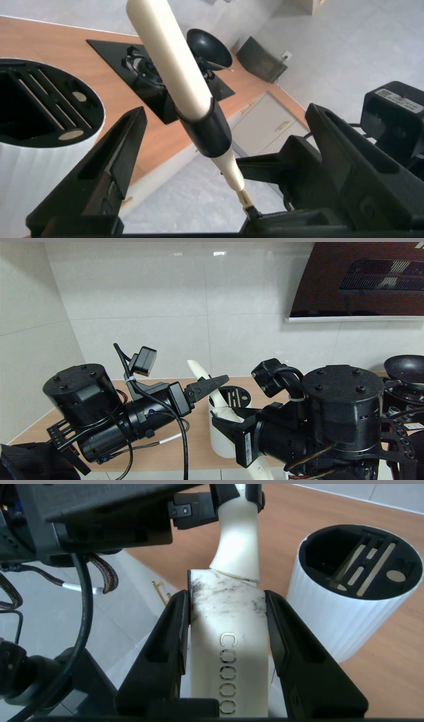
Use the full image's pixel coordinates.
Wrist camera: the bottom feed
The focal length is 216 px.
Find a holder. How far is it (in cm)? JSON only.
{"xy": [358, 597], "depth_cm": 26.2}
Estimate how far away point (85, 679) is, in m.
0.427
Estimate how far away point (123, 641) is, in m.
1.285
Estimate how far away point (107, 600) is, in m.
1.078
